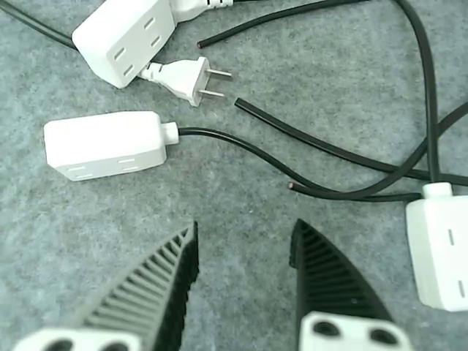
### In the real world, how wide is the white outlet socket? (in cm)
3.0 cm

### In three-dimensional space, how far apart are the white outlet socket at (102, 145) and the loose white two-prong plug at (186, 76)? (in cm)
5.8 cm

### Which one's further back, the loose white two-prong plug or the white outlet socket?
the loose white two-prong plug

